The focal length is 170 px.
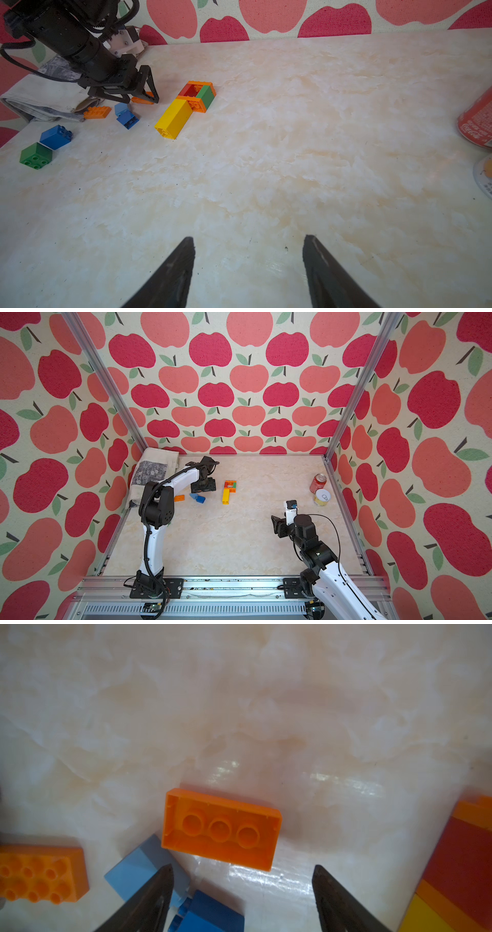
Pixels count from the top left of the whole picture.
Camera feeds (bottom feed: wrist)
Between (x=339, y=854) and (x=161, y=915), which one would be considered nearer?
(x=161, y=915)

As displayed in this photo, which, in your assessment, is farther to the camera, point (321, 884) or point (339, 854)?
point (339, 854)

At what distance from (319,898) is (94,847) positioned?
0.482 feet

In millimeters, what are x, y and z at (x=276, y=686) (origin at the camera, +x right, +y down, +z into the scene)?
(19, -45, 95)

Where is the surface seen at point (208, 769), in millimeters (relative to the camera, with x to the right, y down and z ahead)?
(-21, -3, 105)

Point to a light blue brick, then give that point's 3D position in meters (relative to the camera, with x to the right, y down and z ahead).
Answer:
(138, 871), at (-0.062, 0.054, 0.102)

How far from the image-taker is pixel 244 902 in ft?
0.39

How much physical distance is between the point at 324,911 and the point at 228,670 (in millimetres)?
126

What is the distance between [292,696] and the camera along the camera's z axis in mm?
95

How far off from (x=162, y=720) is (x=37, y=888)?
0.444 ft

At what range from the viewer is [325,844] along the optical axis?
0.11 meters

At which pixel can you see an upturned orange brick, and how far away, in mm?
(222, 830), 100 mm

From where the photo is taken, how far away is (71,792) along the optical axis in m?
0.11

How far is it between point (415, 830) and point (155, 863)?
0.15m

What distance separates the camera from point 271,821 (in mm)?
95

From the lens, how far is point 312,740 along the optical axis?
0.10 metres

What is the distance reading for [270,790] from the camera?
104 mm

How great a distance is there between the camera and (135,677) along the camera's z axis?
0.327ft

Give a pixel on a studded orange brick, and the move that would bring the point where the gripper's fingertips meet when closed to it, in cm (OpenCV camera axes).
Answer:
(39, 874), offset (-13.5, 1.2, 1.9)

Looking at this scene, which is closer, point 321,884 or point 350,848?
point 321,884
